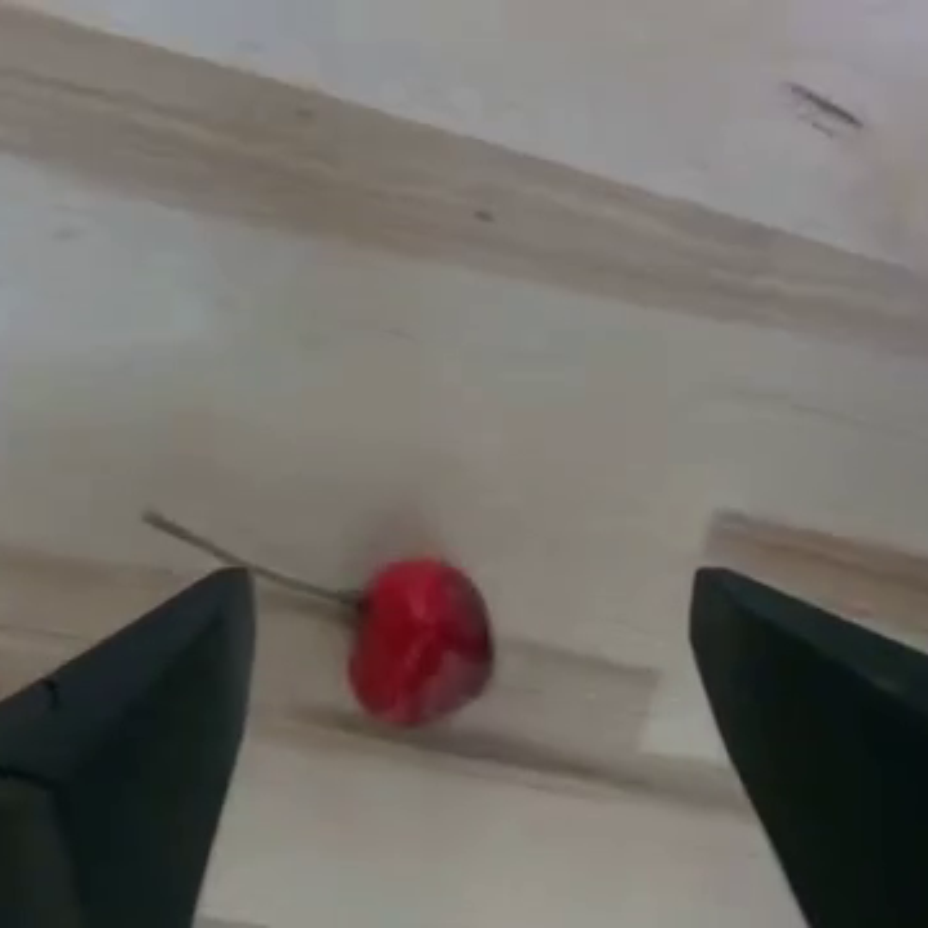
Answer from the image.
The red cherry at 424,653 lies at roughly 11.8 cm from the camera.
The width across the red cherry at 424,653 works out to 2.0 cm.
